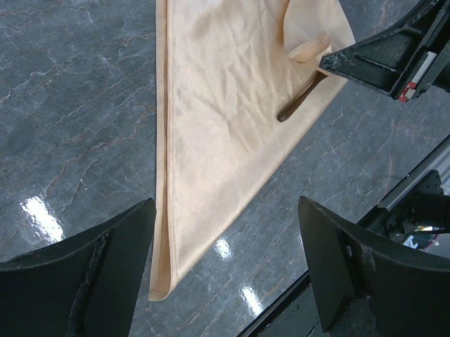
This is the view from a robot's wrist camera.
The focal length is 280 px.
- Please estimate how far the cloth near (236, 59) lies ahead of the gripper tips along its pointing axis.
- 250 mm.
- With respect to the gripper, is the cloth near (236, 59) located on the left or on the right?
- Right.
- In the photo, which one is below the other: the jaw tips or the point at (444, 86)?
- The jaw tips.
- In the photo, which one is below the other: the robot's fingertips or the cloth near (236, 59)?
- The robot's fingertips.
